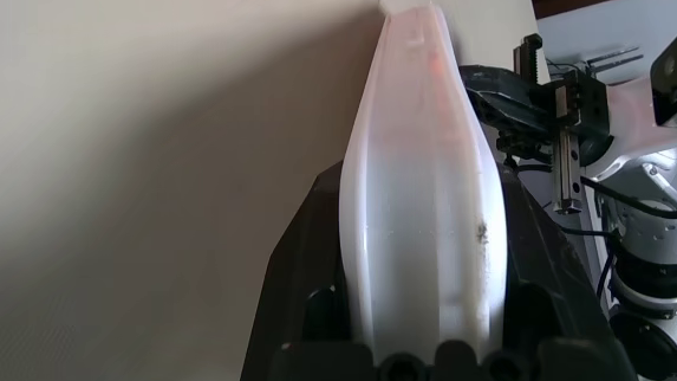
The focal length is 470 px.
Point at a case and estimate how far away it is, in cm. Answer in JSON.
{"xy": [424, 167], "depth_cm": 8.3}
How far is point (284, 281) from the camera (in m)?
0.079
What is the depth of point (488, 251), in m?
0.076
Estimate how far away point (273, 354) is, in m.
0.066
